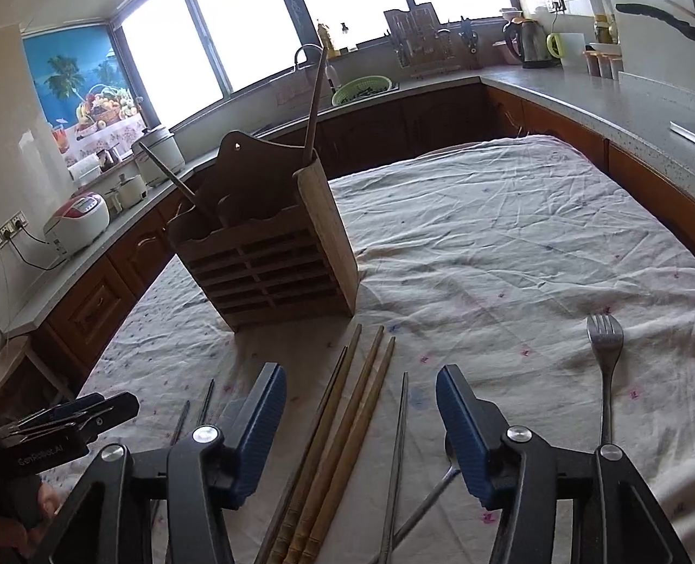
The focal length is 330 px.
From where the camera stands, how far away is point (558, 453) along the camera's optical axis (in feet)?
0.211

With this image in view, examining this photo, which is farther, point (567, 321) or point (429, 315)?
point (429, 315)

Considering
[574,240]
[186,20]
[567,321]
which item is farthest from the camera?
[186,20]

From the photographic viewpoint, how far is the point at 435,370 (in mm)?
227

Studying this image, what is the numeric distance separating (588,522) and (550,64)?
1564 mm

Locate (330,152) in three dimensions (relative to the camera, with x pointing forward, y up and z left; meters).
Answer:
(1.393, 0.569, 0.079)

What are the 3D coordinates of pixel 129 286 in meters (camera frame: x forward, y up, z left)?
(1.085, -0.015, 0.834)

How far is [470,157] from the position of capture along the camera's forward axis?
505mm

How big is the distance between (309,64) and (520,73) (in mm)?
1200

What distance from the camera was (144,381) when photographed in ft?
1.078

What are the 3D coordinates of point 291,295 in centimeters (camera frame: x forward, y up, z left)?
(30.1, -1.2, 5.1)

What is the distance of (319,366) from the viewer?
0.880 ft

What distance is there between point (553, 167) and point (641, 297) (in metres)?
0.282

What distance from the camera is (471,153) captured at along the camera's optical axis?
0.515m

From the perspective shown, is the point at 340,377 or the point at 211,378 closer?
the point at 340,377

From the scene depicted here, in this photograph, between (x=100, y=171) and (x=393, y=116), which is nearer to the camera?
(x=393, y=116)

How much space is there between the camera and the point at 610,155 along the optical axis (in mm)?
396

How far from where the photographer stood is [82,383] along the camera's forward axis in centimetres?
84.5

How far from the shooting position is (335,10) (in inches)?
60.06

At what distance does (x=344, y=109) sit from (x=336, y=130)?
104 mm

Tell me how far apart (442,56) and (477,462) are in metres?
1.791

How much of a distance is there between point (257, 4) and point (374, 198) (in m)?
2.047

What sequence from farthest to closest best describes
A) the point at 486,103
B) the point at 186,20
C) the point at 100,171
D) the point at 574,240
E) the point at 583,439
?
the point at 186,20, the point at 100,171, the point at 486,103, the point at 574,240, the point at 583,439
